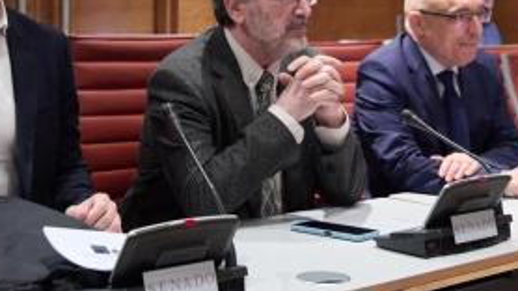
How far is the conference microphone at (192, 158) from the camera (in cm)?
209.0
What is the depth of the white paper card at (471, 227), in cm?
200.8
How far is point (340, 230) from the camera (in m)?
2.111
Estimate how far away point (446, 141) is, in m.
2.709
